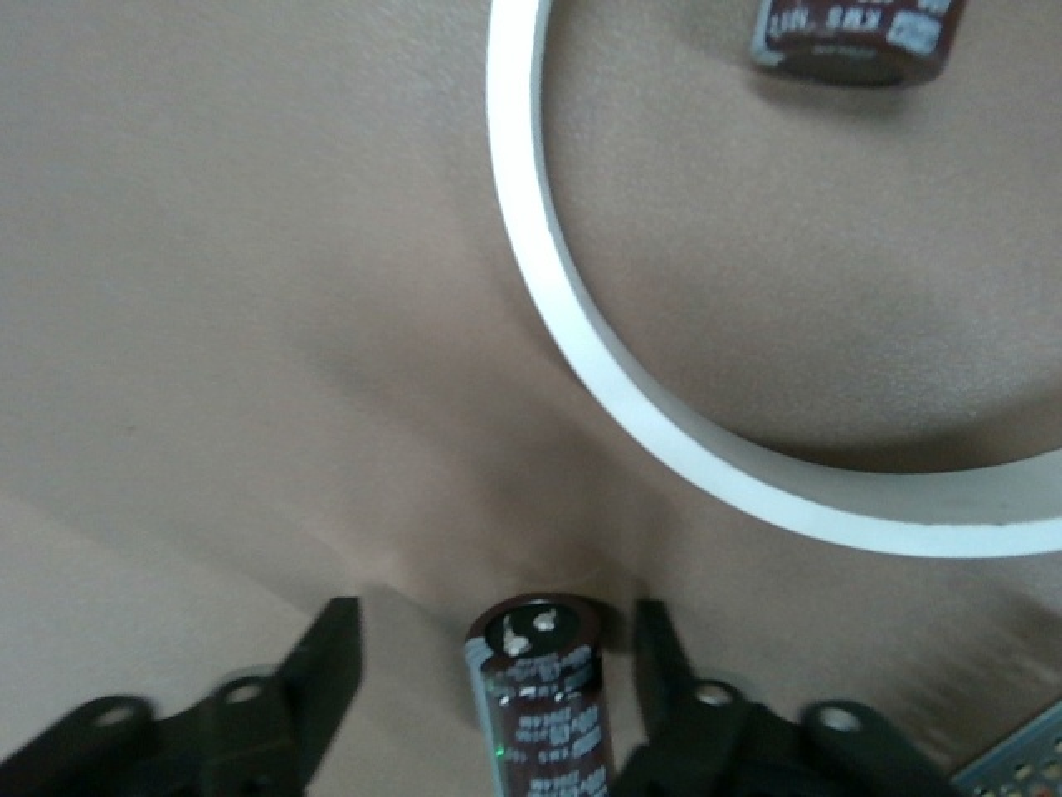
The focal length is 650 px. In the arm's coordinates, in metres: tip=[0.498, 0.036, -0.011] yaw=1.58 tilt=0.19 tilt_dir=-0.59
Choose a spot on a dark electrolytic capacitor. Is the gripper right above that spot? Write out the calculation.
Dark electrolytic capacitor: pixel (541, 698)
Going straight down, the gripper lands at: (495, 648)
Gap right in the picture ≈ 0.015 m
Gap up in the picture ≈ 0.008 m (measured in the arm's xy plane; from this camera angle, the point appears below the landing spot)
Picture right, in the arm's axes = (cos(yaw), sin(yaw)) = (cos(1.58), sin(1.58)) = (-0.009, 1.000)
Picture up, in the arm's axes = (-sin(yaw), cos(yaw)) = (-1.000, -0.009)
Move = gap right * picture right + gap up * picture up = 0.015 * (-0.009, 1.000) + 0.008 * (-1.000, -0.009) = (-0.008, 0.015) m
Goal = tip + move = (0.498, 0.036) + (-0.008, 0.015) = (0.490, 0.051) m
Length of the move = sqrt((-0.008)^2 + 0.015^2) = 0.017 m
Lined up (within 0.02 m)? 0.017 < 0.02, so yes
